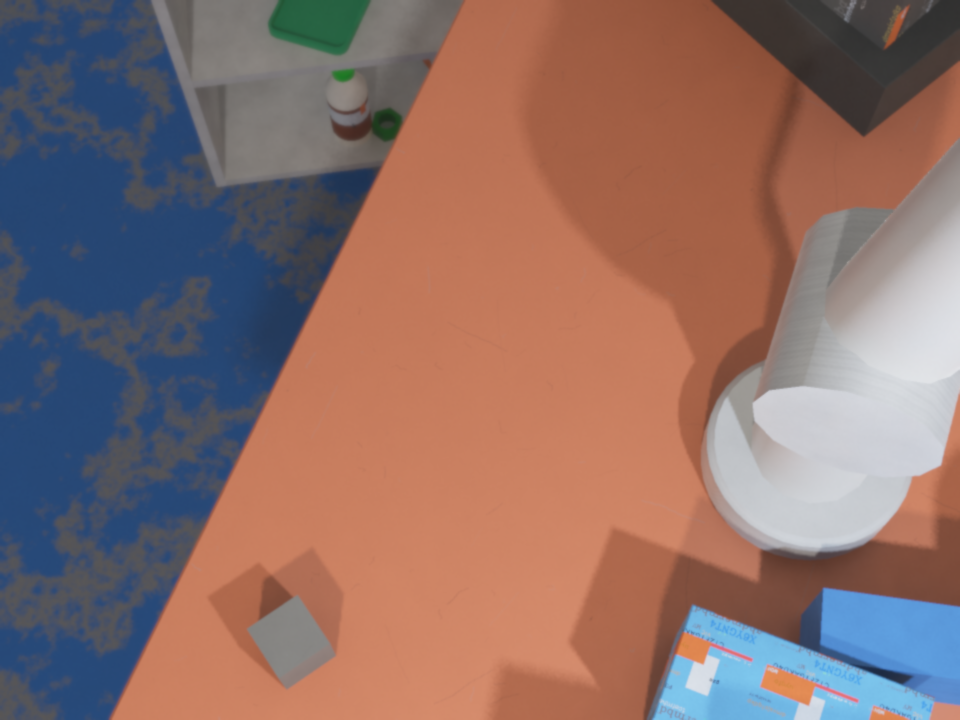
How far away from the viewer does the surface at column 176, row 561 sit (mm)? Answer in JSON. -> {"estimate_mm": 1767}
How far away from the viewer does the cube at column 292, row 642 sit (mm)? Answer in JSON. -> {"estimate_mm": 803}
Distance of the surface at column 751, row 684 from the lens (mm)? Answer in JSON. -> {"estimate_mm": 749}
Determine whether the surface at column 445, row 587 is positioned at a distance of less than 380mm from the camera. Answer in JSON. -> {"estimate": false}
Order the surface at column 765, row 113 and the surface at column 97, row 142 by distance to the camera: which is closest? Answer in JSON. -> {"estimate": "surface at column 765, row 113"}
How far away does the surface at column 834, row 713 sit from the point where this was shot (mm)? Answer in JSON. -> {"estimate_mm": 743}
